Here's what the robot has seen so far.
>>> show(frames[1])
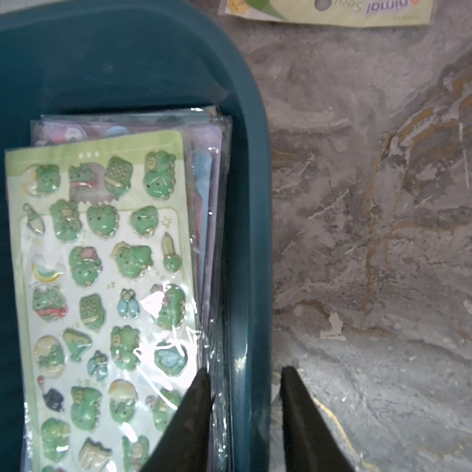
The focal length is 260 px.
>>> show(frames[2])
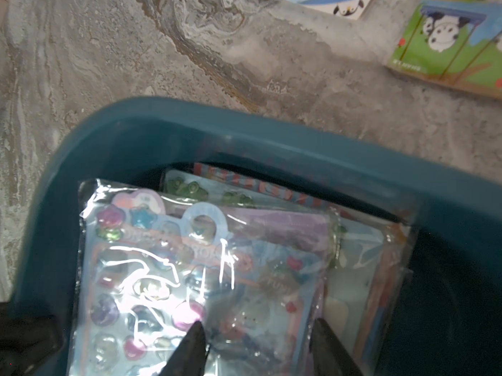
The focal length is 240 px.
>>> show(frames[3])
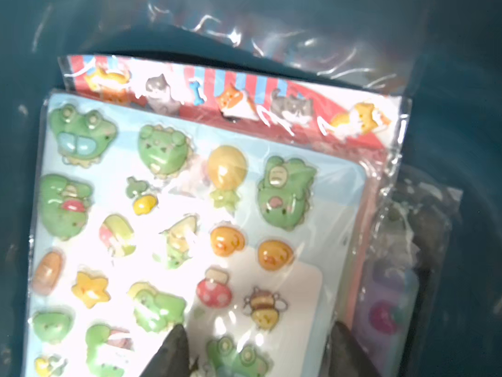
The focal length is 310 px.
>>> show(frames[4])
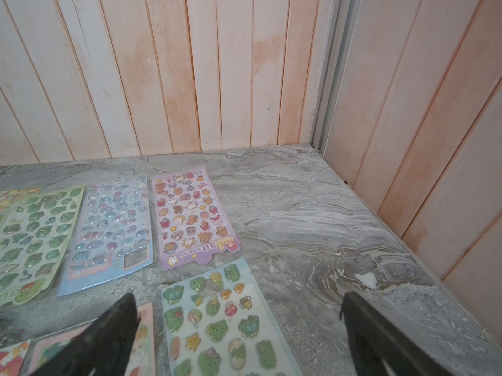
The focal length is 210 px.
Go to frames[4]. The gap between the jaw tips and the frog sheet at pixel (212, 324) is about 0.12m.
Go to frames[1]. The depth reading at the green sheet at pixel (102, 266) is 0.12m.
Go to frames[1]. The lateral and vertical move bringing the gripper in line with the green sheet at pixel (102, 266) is 0.07m to the left and 0.02m up.
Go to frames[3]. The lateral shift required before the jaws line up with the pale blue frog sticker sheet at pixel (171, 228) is 0.03m to the left.
